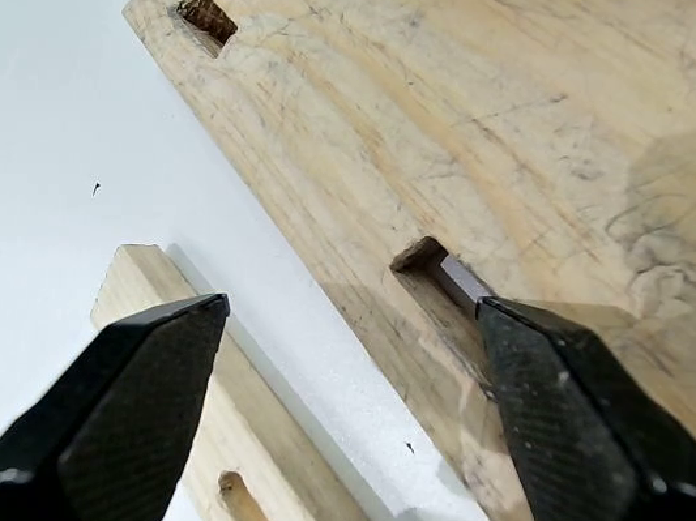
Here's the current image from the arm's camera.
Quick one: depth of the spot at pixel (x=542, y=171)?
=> 9.5 cm
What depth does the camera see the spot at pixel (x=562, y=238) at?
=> 9.1 cm
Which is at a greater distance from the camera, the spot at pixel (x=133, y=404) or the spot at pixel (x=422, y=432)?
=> the spot at pixel (x=422, y=432)
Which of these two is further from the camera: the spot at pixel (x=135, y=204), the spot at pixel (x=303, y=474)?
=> the spot at pixel (x=135, y=204)
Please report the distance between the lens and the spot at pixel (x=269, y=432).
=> 12.1 cm
